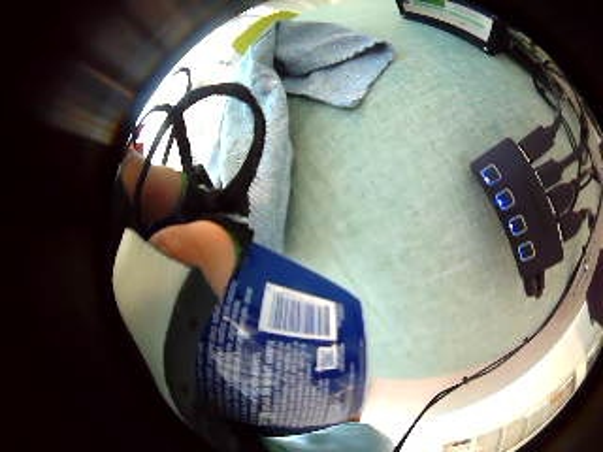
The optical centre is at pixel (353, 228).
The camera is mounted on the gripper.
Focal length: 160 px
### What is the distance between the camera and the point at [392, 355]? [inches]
6.0

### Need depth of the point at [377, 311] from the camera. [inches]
5.7

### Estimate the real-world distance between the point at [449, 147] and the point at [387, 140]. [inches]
2.0

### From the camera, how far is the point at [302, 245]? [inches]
6.4

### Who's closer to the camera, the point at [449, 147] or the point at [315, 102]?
point at [449, 147]

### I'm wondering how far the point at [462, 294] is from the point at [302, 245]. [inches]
6.7

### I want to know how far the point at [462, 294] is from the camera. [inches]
4.4

